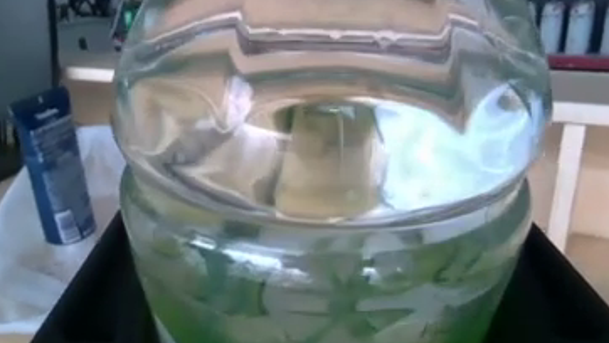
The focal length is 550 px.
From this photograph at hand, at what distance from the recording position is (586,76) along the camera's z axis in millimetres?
568

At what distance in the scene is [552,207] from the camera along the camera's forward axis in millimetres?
544

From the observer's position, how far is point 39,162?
55.7cm

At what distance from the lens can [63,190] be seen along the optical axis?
0.58 m

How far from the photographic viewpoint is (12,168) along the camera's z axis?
2.984 ft

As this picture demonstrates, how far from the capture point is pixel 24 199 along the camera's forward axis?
60.7 centimetres

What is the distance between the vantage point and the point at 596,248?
0.59 metres

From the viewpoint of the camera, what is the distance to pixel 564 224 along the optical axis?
1.798 ft

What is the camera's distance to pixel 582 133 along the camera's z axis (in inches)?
19.84
